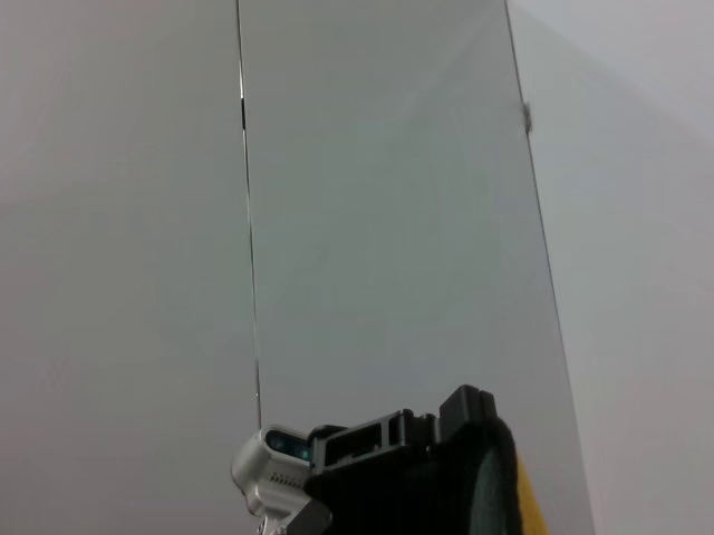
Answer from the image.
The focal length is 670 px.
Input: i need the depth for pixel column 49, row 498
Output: Looks like 66.8 cm.
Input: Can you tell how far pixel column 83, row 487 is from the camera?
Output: Close to 67.7 cm.
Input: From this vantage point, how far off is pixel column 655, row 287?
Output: About 72.4 cm.
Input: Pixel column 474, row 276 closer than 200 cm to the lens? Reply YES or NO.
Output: YES
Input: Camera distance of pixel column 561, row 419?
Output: I'd say 80.6 cm.
